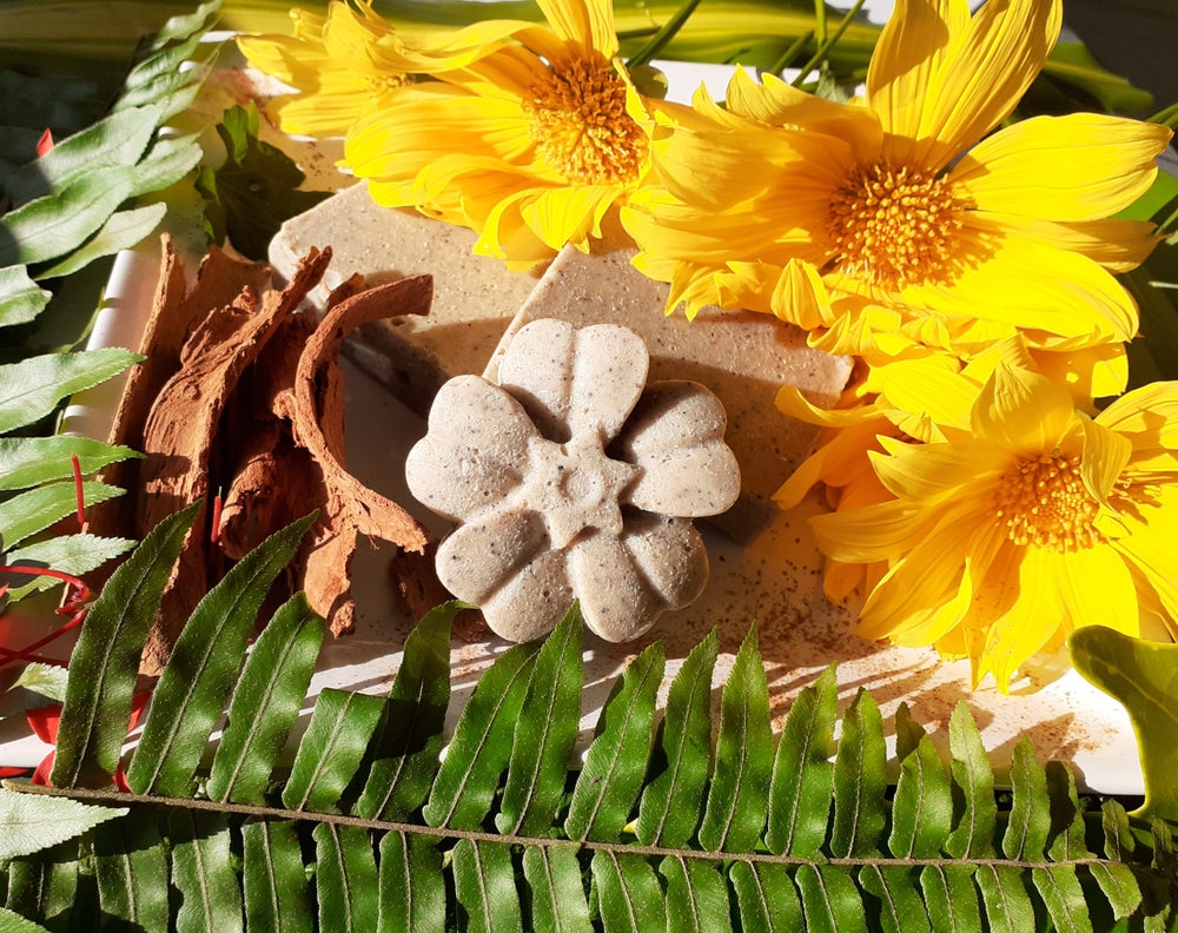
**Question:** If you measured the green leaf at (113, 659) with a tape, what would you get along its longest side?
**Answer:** 52 mm

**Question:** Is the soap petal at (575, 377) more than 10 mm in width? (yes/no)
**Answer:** Yes

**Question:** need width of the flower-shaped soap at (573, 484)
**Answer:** 66 mm

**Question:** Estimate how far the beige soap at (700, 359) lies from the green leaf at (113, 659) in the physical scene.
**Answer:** 138 mm

